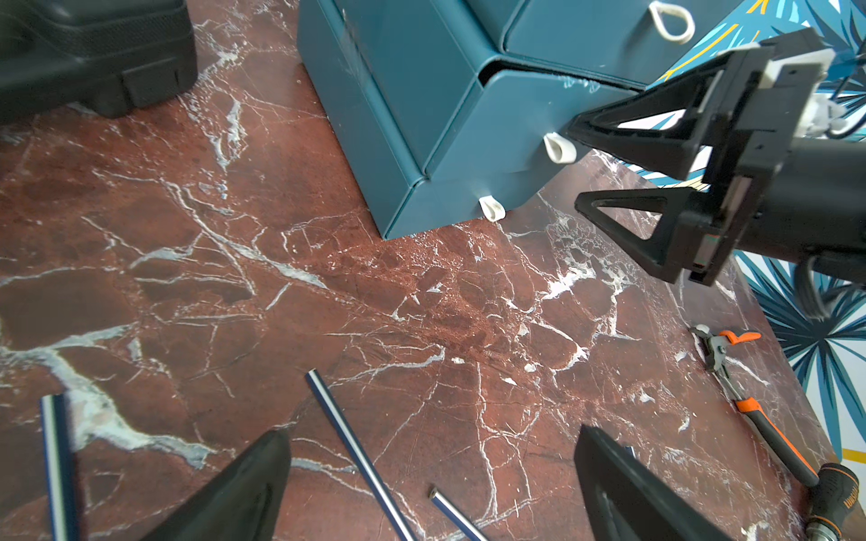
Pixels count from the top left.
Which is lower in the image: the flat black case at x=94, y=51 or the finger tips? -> In the image, the finger tips appear lower than the flat black case at x=94, y=51.
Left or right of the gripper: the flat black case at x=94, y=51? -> Left, as far as I can tell.
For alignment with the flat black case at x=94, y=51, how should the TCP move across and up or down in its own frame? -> The gripper should go 17.7 cm to the left and 11.2 cm up.
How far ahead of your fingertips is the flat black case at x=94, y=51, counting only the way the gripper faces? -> Something like 12.8 cm.
